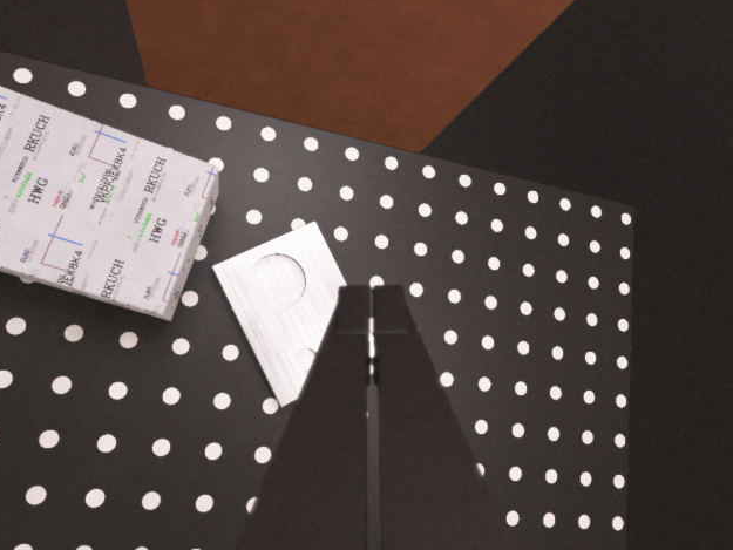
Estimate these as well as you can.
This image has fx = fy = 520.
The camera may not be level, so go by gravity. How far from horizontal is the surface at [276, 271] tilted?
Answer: 0°
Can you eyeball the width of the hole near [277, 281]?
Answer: 4.5 centimeters
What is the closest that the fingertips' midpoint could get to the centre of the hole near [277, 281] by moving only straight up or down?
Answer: 4.7 centimeters
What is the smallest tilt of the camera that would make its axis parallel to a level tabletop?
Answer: 72°
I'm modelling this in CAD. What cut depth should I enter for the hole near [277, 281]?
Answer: 0.6 centimeters
